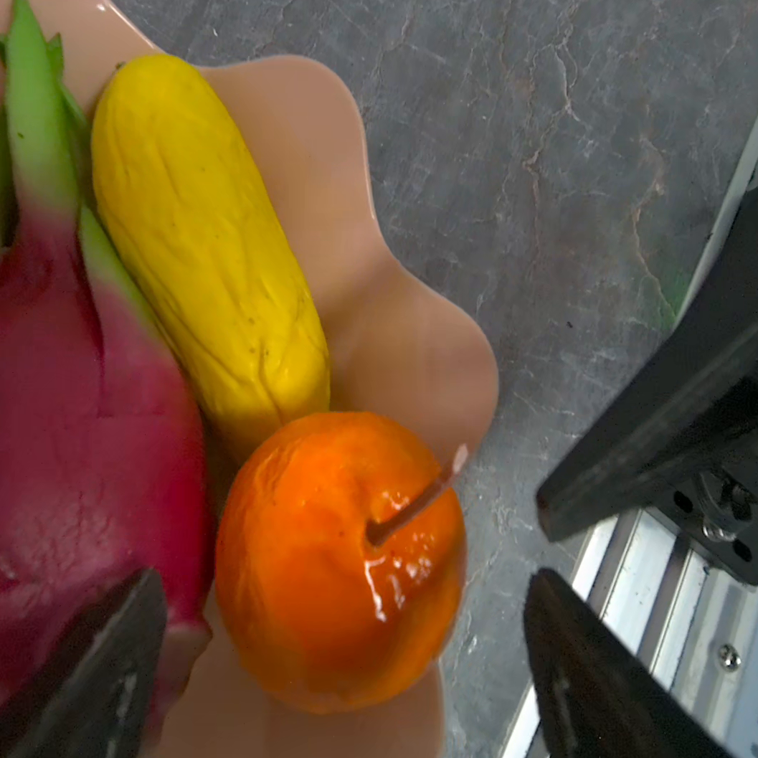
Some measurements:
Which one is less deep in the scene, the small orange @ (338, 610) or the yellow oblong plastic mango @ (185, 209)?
small orange
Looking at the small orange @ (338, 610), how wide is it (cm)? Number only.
5.7
